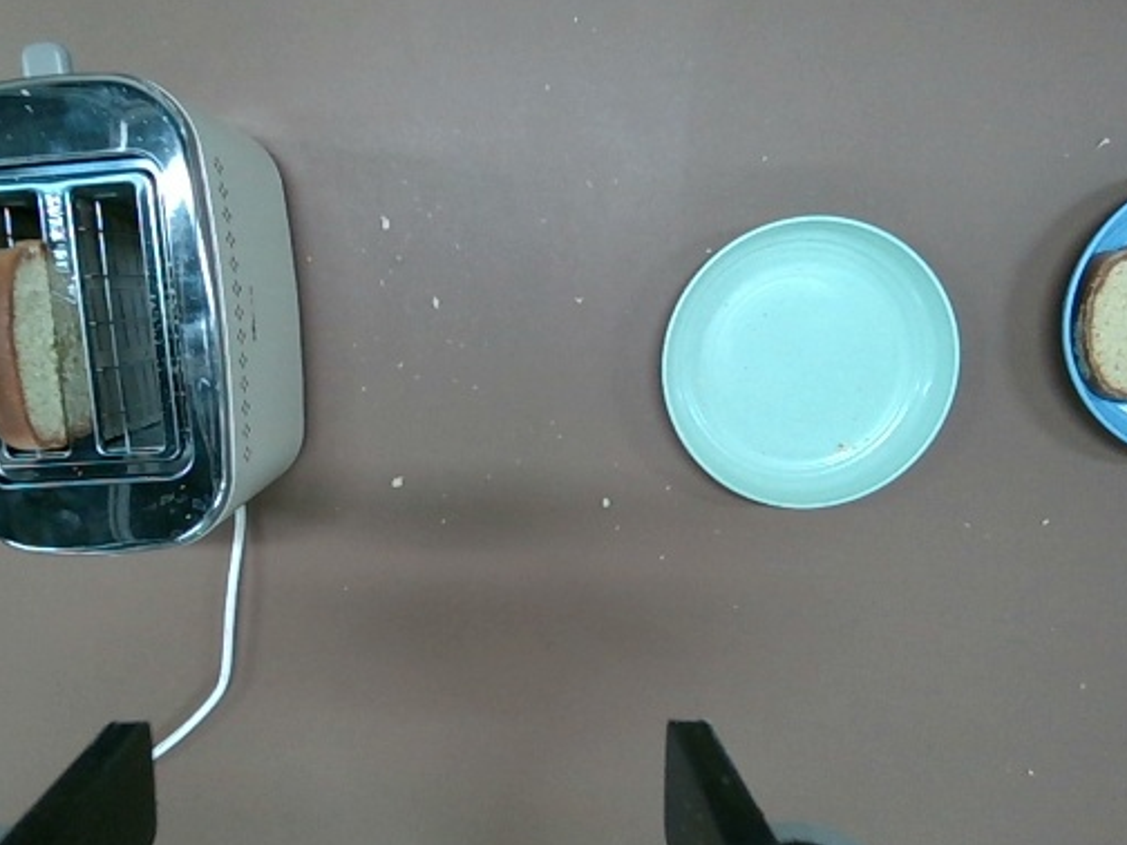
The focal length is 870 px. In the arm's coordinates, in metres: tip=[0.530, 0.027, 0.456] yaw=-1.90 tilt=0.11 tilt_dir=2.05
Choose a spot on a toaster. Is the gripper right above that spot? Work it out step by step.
Toaster: at (155, 206)
Going straight down, the gripper lands at: (502, 391)
Offset right in the picture ≈ -0.165 m
Offset up in the picture ≈ 0.122 m
Picture right, in the arm's axes = (cos(yaw), sin(yaw)) = (cos(-1.90), sin(-1.90)) = (-0.323, -0.946)
Picture up, in the arm's axes = (-sin(yaw), cos(yaw)) = (0.946, -0.323)
Move = offset right × picture right + offset up × picture up = -0.165 × (-0.323, -0.946) + 0.122 × (0.946, -0.323) = (0.169, 0.117) m
New position = tip + move = (0.530, 0.027) + (0.169, 0.117) = (0.699, 0.144) m
Distance to move = √(0.169² + 0.117²) = 0.206 m
Lined up (within 0.02 m)? 0.206 ≥ 0.02, so no
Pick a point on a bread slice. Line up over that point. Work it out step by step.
Bread slice: at (25, 314)
Going straight down, the gripper lands at: (502, 391)
Offset right in the picture ≈ -0.221 m
Offset up in the picture ≈ 0.071 m
Picture right, in the arm's axes = (cos(yaw), sin(yaw)) = (cos(-1.90), sin(-1.90)) = (-0.323, -0.946)
Picture up, in the arm's axes = (-sin(yaw), cos(yaw)) = (0.946, -0.323)
Move = offset right × picture right + offset up × picture up = -0.221 × (-0.323, -0.946) + 0.071 × (0.946, -0.323) = (0.139, 0.186) m
New position = tip + move = (0.530, 0.027) + (0.139, 0.186) = (0.669, 0.213) m
Distance to move = √(0.139² + 0.186²) = 0.232 m
Lined up before the move (within 0.02 m)? 0.232 ≥ 0.02, so no
